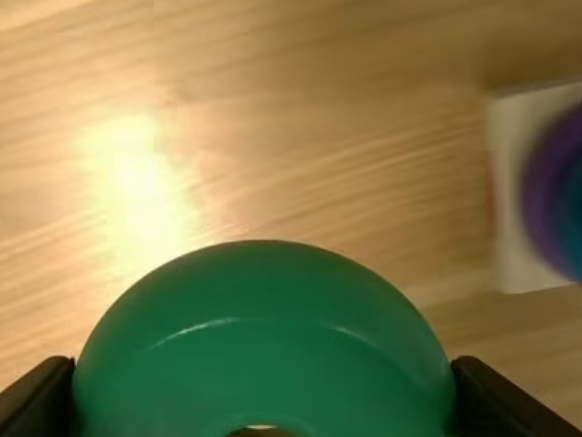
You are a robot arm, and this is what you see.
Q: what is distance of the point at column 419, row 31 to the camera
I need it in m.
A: 0.225 metres
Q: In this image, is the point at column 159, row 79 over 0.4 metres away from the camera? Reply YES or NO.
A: NO
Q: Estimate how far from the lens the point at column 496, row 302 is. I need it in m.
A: 0.272 metres
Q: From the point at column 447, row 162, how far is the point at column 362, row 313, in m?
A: 0.180 metres
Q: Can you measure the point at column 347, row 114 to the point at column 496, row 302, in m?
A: 0.113 metres
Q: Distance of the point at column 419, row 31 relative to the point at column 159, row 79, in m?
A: 0.103 metres
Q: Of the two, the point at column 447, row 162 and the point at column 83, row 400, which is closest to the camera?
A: The point at column 83, row 400
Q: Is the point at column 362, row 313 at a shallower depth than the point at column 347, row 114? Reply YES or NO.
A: YES
